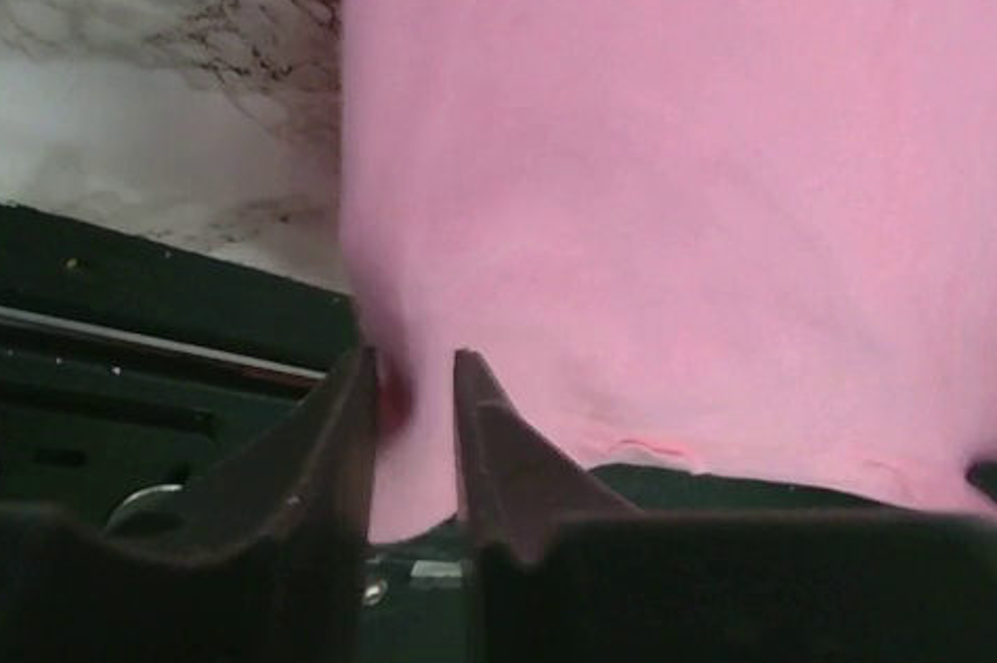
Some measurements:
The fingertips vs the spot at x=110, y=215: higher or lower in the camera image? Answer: lower
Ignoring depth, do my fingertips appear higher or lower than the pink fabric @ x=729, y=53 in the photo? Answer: lower
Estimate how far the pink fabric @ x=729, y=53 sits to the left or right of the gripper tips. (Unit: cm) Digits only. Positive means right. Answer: +9.4
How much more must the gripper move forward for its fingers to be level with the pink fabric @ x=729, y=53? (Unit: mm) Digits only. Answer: 133
